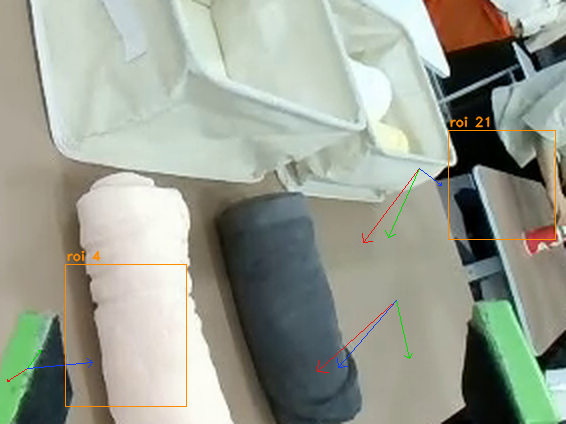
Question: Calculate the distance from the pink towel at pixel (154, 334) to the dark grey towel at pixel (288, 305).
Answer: Roughly 6.8 inches.

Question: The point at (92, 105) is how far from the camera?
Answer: Roughly 20.0 inches.

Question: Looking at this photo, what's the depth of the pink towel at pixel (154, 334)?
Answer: Roughly 17.6 inches.

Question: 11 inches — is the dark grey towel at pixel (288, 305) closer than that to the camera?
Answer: No.

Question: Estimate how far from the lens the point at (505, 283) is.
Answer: Roughly 88.3 inches.

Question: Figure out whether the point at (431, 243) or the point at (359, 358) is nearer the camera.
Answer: The point at (359, 358).

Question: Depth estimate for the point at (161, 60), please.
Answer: Roughly 18.7 inches.

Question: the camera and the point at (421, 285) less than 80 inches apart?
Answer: Yes.

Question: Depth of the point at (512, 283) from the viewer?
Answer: Roughly 80.3 inches.

